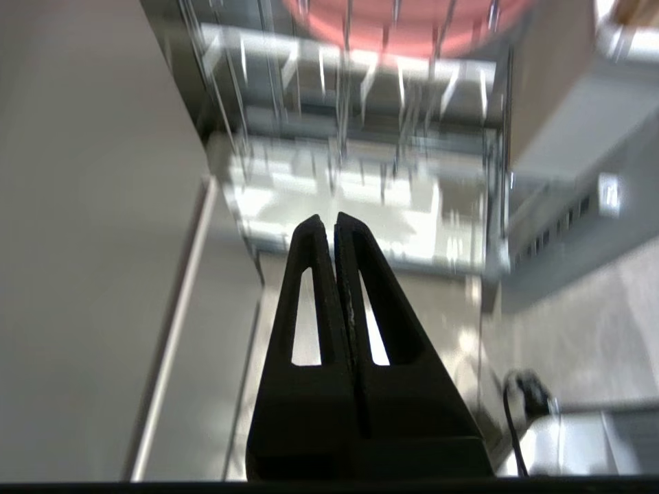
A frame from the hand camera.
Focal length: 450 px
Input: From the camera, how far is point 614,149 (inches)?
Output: 14.2 inches.
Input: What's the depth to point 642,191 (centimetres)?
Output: 40.1 centimetres.
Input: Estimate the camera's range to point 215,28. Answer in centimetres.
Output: 37.7 centimetres.
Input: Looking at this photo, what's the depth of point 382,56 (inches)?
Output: 15.4 inches.
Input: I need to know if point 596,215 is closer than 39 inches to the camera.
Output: Yes.
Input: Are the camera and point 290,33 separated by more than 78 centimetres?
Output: No.
